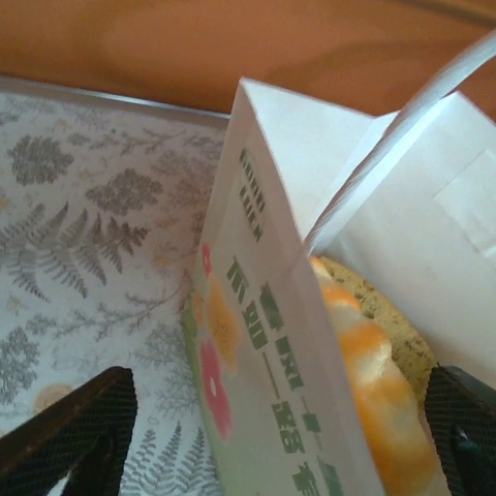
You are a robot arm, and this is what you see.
Q1. Is the bag at x=435, y=209 found on the right side of the jaws from the camera's view? Answer yes or no.
A1. Yes

Q2. If the hand keeps moving straight where it points, how far until the fingertips are level with the bag at x=435, y=209? Report lengths in inches. Just the number.
A2. 5.4

